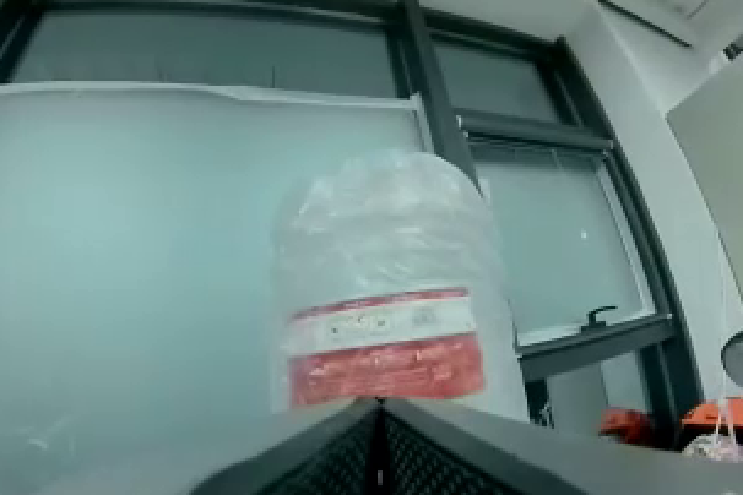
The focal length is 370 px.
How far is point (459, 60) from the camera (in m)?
1.701
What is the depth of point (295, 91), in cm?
122.7
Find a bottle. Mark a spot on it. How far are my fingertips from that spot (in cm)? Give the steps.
Where the fingertips would meet: at (395, 389), depth ≈ 11.0 cm
Bottle: at (383, 278), depth ≈ 32.4 cm
Forward = object depth − fingertip depth = 32.4 − 11.0 = 21.4 cm
Right of the fingertips ≈ 0.4 cm
Down from the fingertips ≈ -0.1 cm
Distance = √(forward² + right² + down²) = √(21.4² + 0.4² + (-0.1)²) = 21.4 cm
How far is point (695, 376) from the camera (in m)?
1.085
